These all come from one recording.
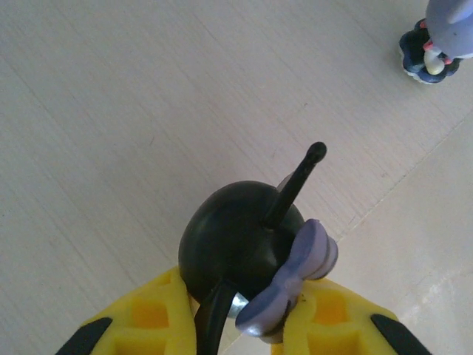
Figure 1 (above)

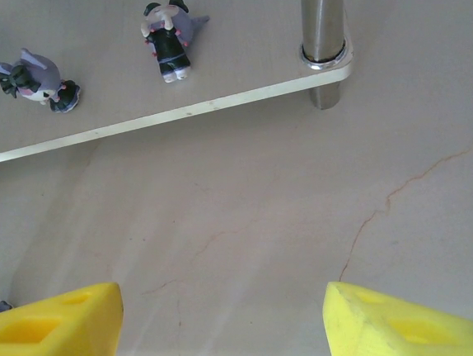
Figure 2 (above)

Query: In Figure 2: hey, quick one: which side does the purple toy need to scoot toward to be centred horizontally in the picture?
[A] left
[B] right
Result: [B]
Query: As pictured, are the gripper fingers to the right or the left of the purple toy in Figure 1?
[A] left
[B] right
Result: [A]
